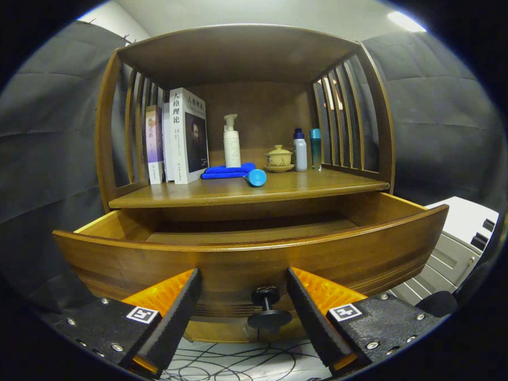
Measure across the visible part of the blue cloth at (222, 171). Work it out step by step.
Physical size ≈ 13.6 cm
Opposite edges: (201, 174), (255, 169)
Size in the image = sqrt((255 - 201)^2 + (174 - 169)^2) = 54 px
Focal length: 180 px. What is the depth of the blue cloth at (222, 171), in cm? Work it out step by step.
Depth = focal length * physical size / size in the image = 180 * 13.6 / 54 = 45.3 cm
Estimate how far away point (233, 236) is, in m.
0.373
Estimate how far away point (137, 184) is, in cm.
38.0
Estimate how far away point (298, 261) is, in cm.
13.7
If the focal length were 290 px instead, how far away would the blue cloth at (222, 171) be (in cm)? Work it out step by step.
Depth = focal length * physical size / size in the image = 290 * 13.6 / 54 = 73.0 cm
